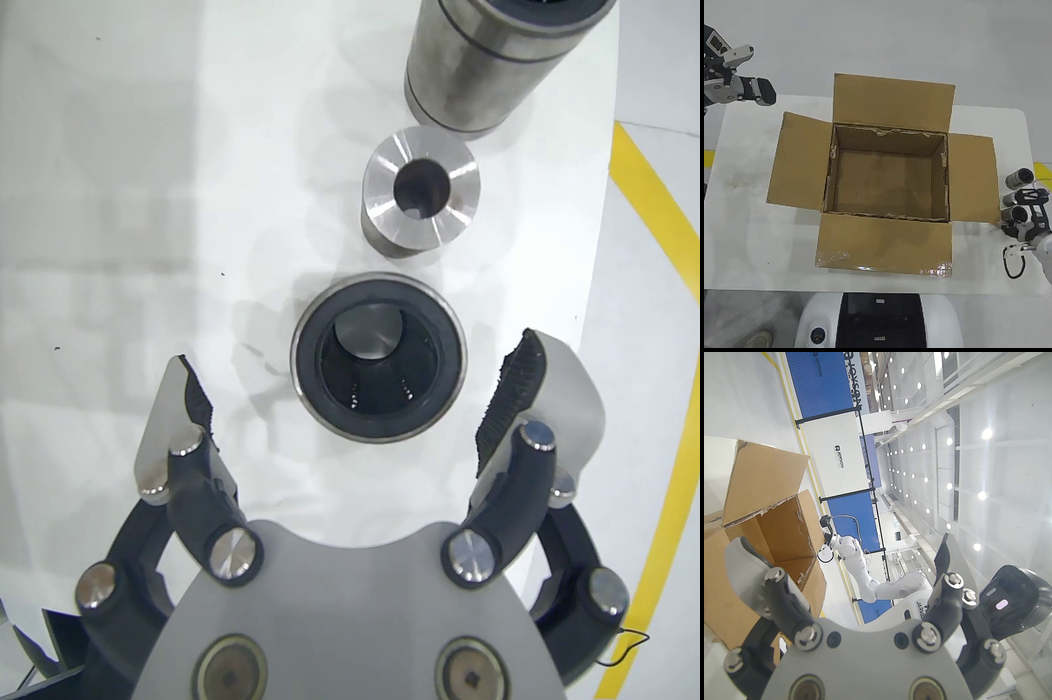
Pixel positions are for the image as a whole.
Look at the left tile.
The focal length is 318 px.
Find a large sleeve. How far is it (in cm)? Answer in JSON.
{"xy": [483, 61], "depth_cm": 8.6}
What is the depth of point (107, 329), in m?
0.157
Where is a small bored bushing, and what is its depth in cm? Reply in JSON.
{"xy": [420, 190], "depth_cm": 10.9}
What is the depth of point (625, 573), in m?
0.821
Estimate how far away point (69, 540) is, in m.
0.179
